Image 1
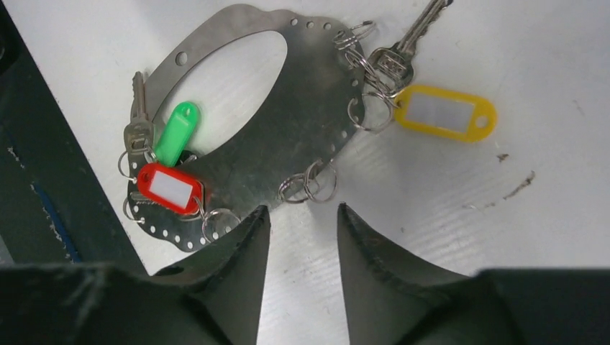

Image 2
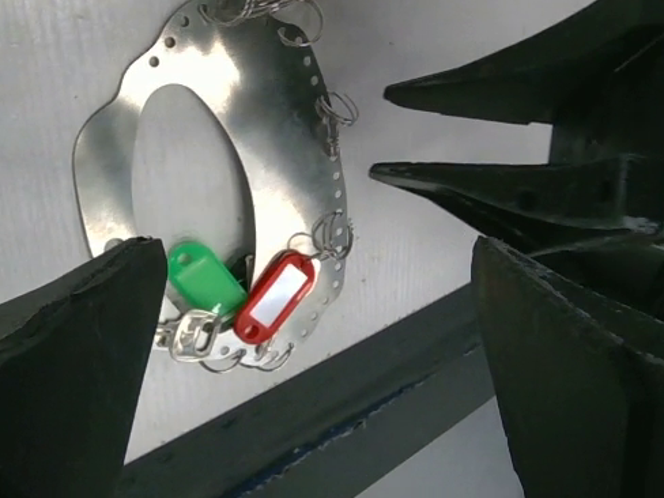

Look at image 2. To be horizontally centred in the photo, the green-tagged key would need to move right.
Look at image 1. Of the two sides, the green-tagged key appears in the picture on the left.
